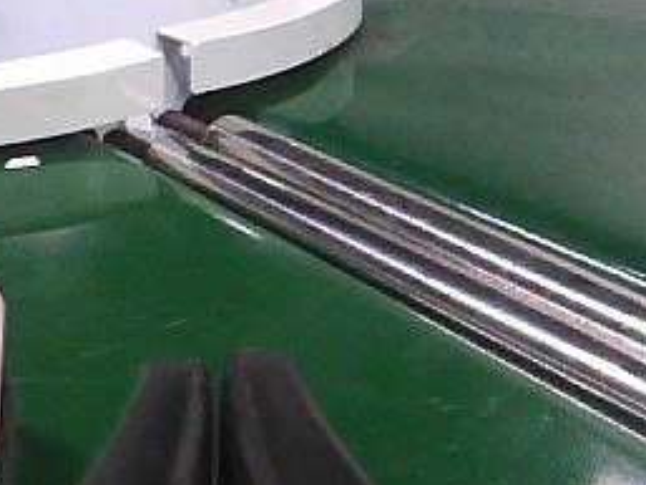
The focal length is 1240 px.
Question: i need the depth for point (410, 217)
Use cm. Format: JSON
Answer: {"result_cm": 60.0}

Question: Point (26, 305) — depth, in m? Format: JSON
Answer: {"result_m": 0.499}

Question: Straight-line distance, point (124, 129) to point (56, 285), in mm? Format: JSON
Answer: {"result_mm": 179}

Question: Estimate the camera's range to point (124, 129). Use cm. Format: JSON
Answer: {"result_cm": 67.5}

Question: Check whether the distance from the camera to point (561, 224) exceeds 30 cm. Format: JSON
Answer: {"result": true}

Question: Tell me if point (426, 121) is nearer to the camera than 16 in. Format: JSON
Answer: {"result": false}

